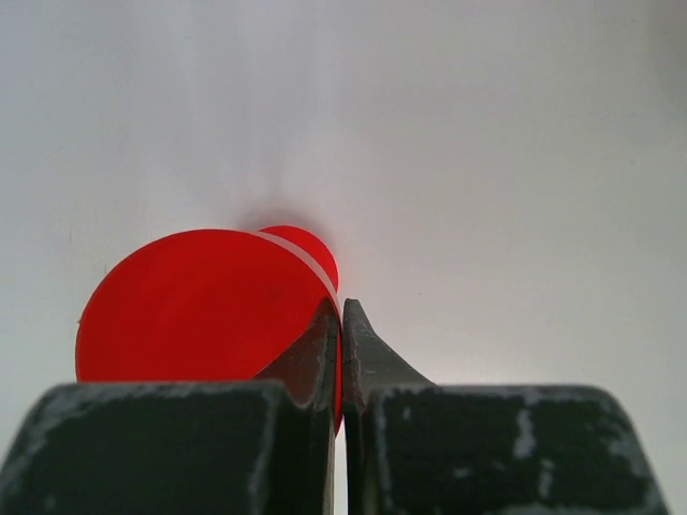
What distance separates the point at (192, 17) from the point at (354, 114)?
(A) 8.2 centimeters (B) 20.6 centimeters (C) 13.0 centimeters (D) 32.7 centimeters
(C)
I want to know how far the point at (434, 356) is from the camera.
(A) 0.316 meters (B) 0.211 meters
(A)
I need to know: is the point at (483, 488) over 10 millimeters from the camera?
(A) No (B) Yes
(B)
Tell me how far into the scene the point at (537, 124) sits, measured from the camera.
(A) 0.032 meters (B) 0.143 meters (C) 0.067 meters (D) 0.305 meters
(D)
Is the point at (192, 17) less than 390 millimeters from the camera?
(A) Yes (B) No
(A)
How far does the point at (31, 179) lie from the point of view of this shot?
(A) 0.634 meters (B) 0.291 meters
(B)
